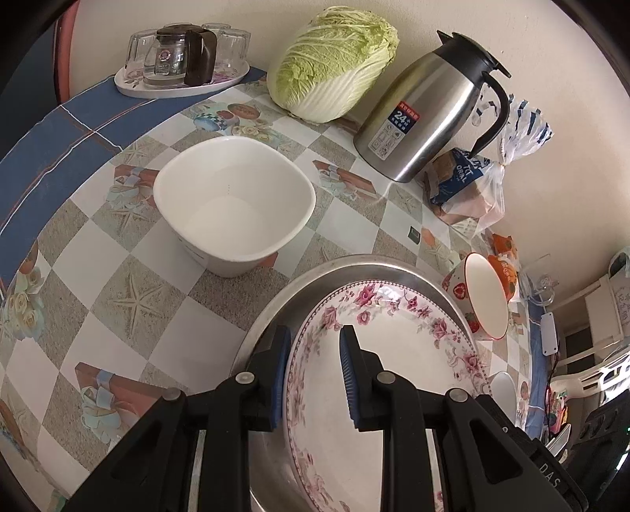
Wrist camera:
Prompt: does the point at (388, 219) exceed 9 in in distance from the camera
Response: Yes

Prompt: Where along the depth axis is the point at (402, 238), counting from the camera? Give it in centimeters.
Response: ~30.1 cm

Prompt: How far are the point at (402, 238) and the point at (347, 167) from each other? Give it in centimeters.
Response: ~12.6 cm

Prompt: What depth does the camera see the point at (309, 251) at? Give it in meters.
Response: ~0.235 m

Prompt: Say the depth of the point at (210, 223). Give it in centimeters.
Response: ~20.2 cm

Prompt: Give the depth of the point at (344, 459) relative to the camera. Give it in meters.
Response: ~0.110 m

